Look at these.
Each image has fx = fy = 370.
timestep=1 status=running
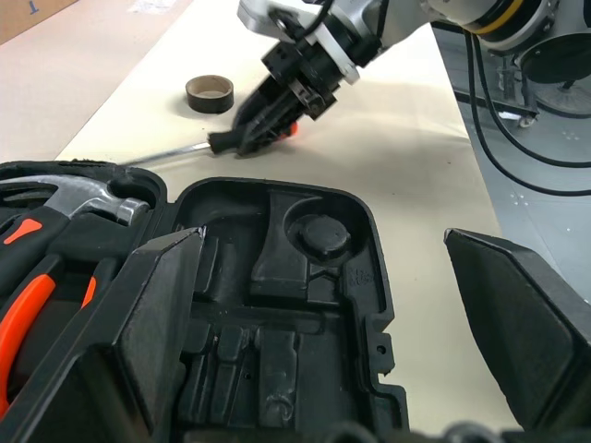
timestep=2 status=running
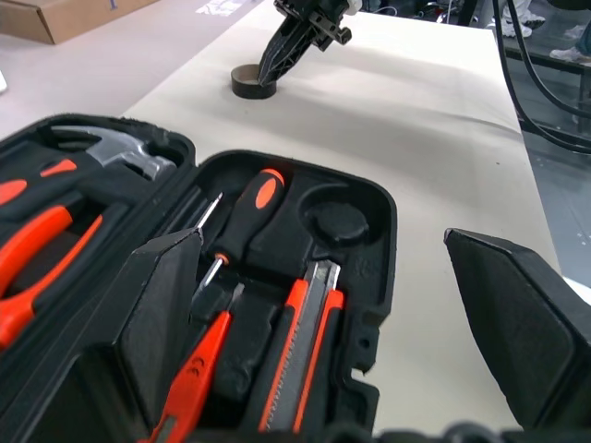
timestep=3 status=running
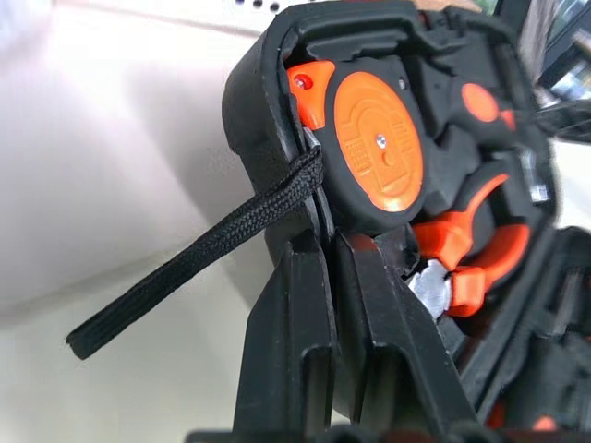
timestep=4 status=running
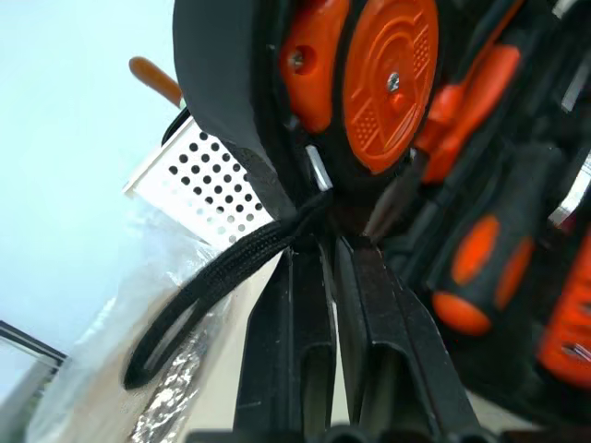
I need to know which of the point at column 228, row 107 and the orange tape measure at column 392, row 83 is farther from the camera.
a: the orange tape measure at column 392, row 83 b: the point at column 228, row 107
a: the orange tape measure at column 392, row 83
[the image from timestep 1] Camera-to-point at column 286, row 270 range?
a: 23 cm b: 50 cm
a: 23 cm
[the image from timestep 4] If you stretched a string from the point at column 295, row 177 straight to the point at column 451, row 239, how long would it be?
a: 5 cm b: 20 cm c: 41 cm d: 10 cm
d: 10 cm
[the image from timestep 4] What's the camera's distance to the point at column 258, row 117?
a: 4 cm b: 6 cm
b: 6 cm
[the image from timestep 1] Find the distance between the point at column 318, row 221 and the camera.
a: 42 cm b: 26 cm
b: 26 cm
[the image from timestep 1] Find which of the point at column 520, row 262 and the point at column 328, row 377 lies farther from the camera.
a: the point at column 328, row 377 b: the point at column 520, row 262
a: the point at column 328, row 377
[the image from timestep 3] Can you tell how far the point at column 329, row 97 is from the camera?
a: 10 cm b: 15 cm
a: 10 cm
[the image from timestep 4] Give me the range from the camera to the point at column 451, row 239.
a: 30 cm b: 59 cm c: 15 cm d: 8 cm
c: 15 cm
